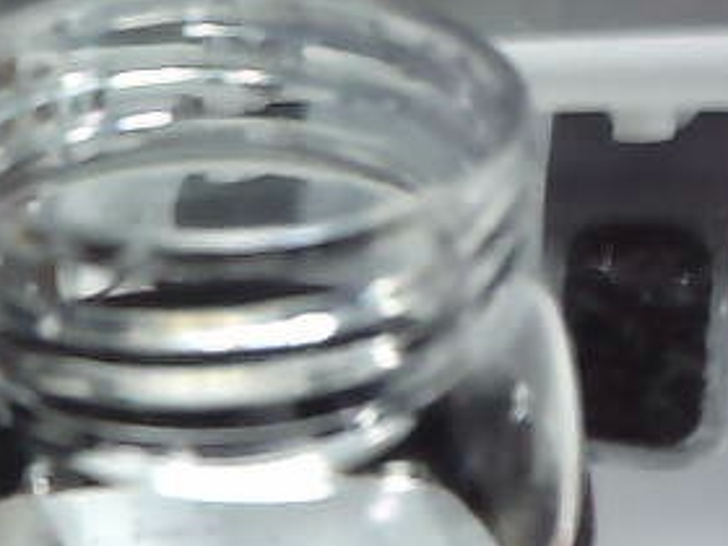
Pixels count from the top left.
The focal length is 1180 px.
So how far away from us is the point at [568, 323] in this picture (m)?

0.285 meters

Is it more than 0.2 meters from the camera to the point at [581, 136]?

Yes

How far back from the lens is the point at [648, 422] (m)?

0.284 meters

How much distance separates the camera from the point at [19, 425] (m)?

0.081 meters

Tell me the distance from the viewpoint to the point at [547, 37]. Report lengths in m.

0.255 meters

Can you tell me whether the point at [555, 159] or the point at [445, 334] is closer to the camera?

The point at [445, 334]

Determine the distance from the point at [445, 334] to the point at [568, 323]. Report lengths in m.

0.202 meters

